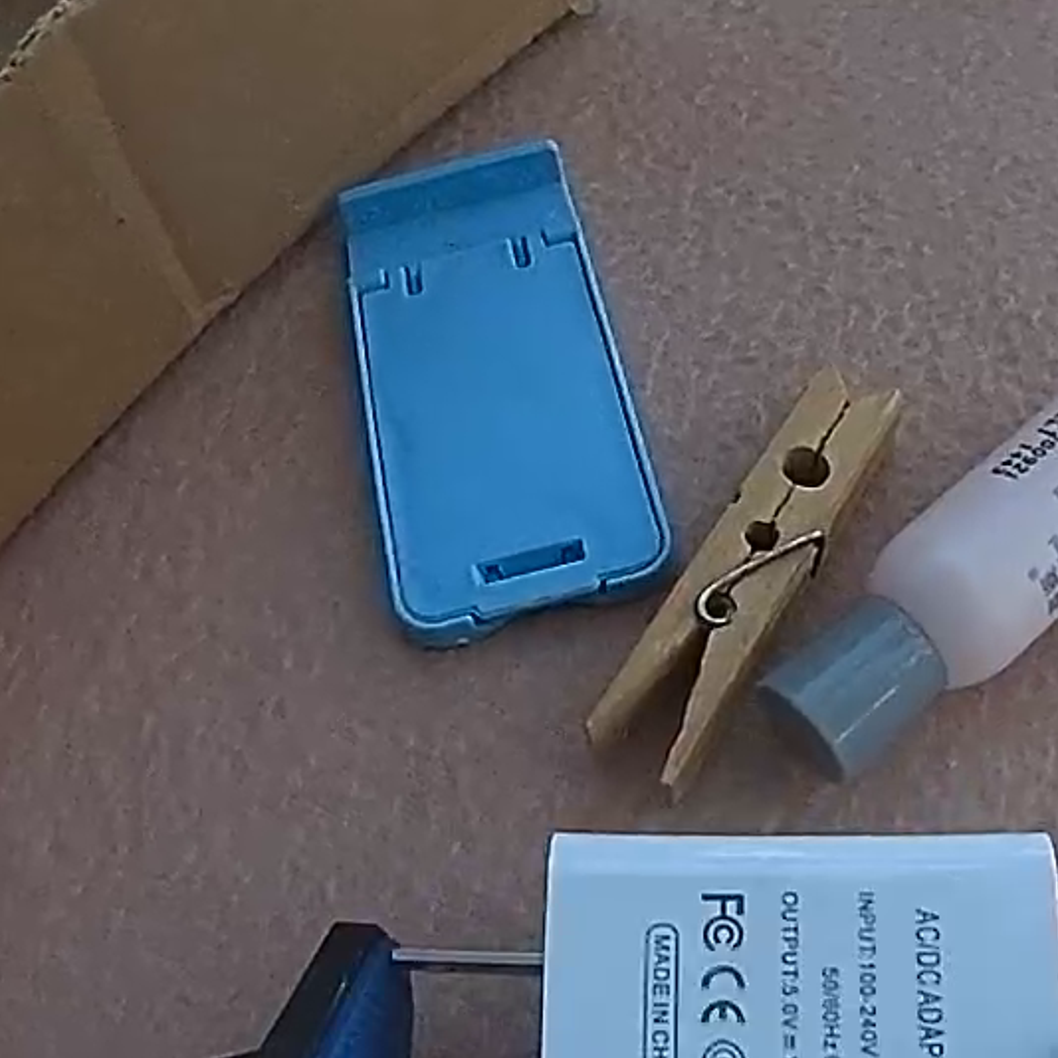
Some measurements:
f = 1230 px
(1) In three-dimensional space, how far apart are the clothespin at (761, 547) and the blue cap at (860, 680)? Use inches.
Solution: 1.0 inches
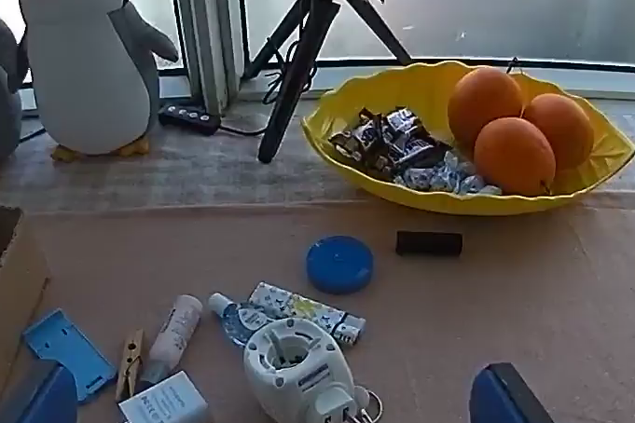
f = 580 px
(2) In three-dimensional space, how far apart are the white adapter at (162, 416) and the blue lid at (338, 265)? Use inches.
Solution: 6.7 inches
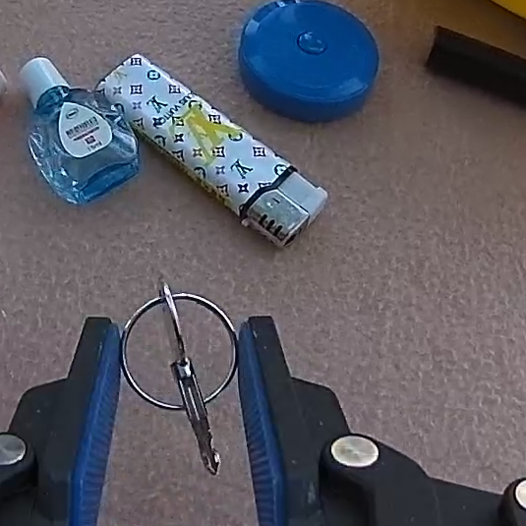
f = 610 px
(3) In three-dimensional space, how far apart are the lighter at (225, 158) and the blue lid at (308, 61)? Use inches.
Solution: 1.9 inches
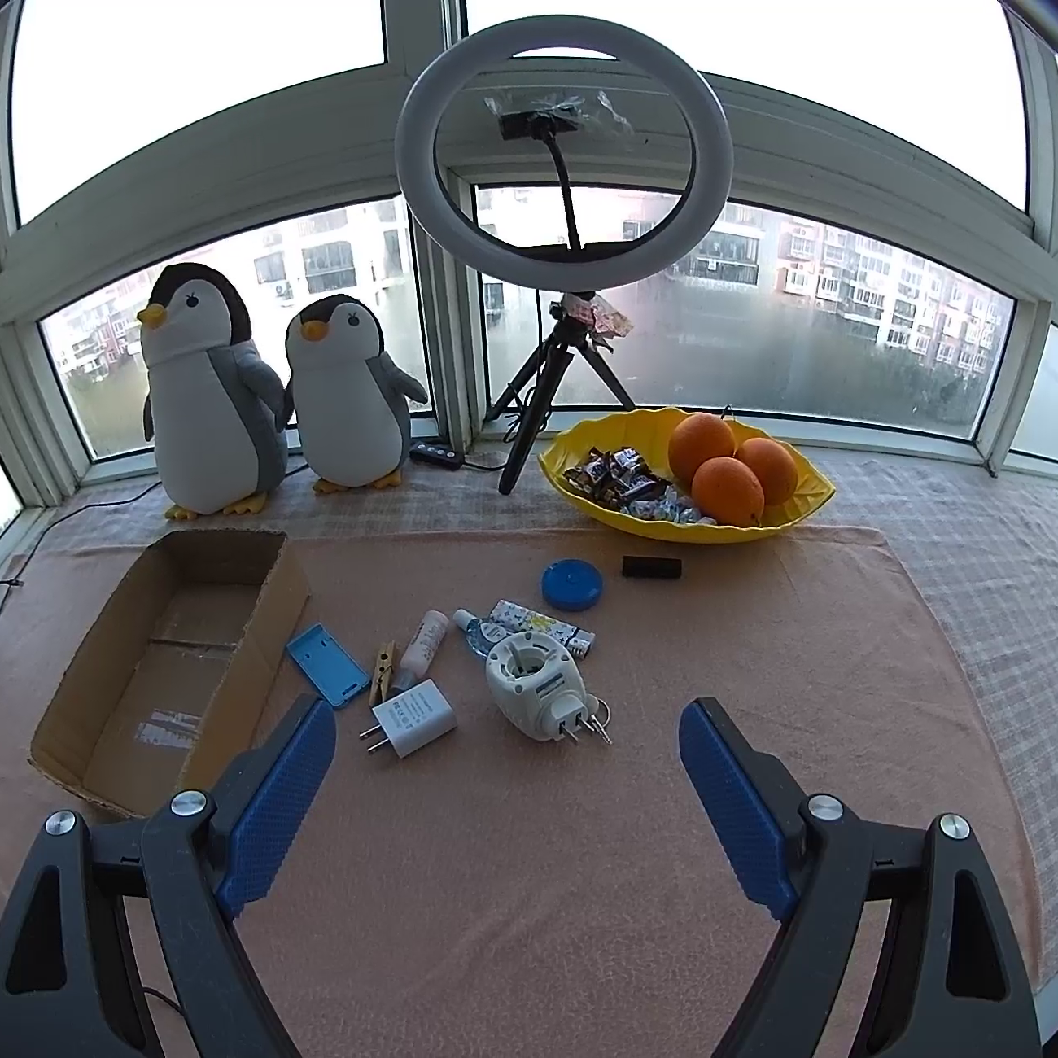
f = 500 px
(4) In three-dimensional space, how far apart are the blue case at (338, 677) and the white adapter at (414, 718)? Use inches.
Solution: 3.3 inches
